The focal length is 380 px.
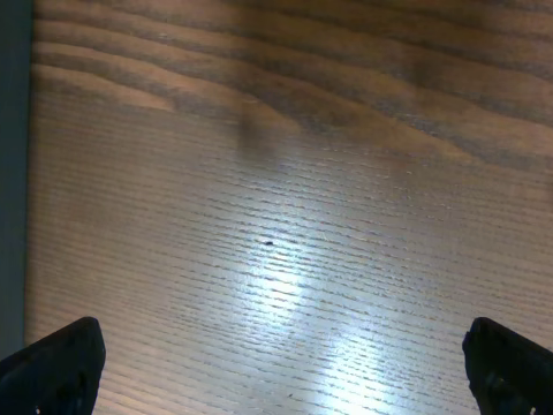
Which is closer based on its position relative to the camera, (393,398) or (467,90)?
(467,90)

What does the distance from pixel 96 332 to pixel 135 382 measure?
0.458 ft

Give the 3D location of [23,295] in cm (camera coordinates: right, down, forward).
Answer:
(-14.3, 5.0, 21.1)

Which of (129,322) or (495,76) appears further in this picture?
(129,322)

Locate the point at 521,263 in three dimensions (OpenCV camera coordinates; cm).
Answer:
(10.9, 2.5, 16.4)

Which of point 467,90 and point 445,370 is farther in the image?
point 445,370

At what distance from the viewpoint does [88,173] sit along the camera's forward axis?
0.188 metres

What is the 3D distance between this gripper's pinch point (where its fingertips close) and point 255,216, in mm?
89

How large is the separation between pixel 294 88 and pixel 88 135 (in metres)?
0.103

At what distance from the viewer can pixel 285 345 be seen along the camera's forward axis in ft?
0.630

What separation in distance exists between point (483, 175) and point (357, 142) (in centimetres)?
5.5

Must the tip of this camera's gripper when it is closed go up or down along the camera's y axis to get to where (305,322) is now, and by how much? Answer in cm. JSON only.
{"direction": "down", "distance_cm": 2.3}

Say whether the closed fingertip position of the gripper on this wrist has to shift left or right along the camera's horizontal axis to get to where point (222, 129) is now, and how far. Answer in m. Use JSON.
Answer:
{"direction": "left", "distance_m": 0.024}

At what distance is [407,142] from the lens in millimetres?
160

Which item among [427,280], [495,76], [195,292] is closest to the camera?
[495,76]

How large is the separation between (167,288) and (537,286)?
0.177 metres

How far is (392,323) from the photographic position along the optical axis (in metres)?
0.180

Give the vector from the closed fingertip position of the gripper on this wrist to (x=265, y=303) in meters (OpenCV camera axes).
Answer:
(-0.005, 0.014, 0.093)

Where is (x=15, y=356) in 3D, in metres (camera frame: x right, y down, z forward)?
(-0.052, 0.030, 0.074)

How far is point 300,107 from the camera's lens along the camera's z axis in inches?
6.44

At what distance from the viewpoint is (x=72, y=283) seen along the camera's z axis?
0.205 metres

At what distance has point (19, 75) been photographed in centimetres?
17.4

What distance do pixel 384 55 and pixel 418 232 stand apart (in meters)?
0.078

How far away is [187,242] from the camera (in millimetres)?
188

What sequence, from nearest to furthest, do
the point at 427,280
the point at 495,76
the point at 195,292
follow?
the point at 495,76, the point at 427,280, the point at 195,292

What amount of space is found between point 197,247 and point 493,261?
13.8 cm

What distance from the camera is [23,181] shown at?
0.628 ft
